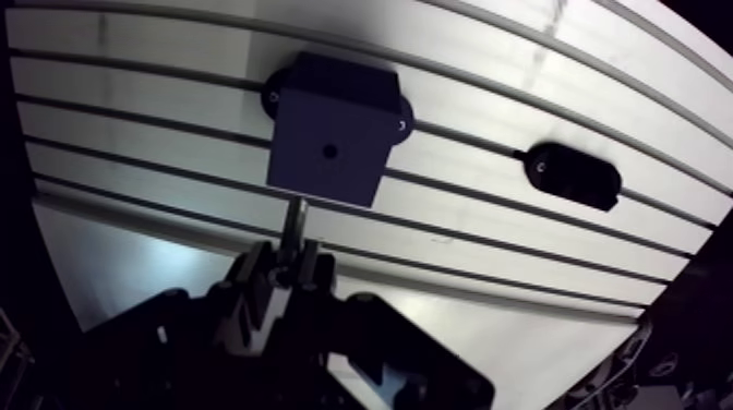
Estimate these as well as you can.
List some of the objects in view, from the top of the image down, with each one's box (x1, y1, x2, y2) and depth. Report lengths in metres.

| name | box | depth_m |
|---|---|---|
| dark purple box | [267, 53, 400, 206] | 0.250 |
| black plastic part | [524, 143, 622, 212] | 0.323 |

